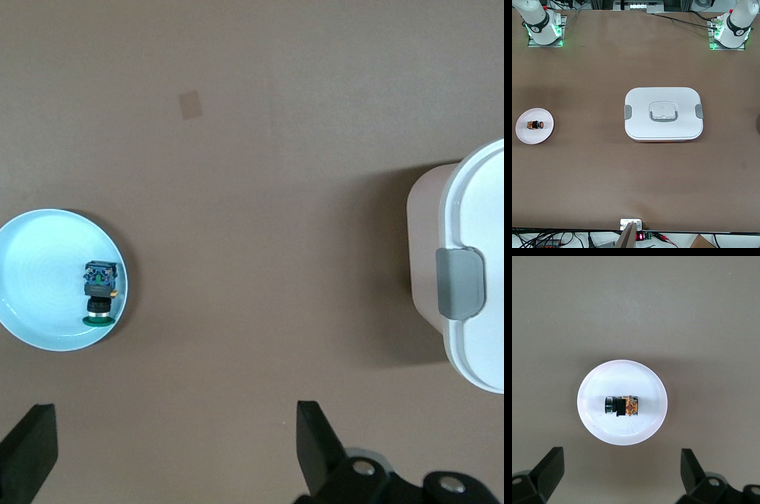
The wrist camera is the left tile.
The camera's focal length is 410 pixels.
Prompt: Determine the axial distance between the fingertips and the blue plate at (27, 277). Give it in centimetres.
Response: 37 cm.

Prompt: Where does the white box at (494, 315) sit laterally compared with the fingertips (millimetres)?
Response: Right: 270 mm.

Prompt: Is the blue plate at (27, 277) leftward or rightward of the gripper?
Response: Left.

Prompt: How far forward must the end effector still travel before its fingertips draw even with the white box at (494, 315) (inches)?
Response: 8 in.

